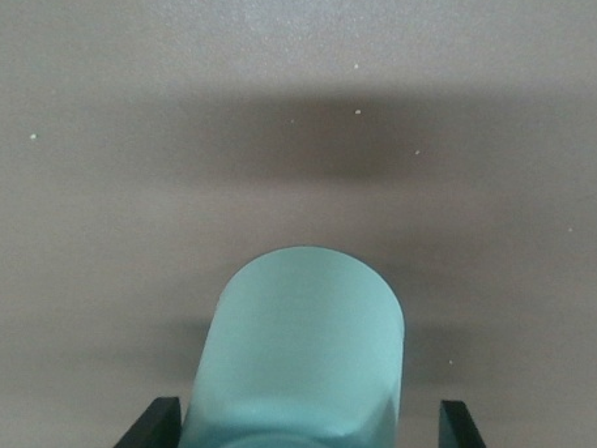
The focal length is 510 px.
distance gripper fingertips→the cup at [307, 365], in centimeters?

3.9

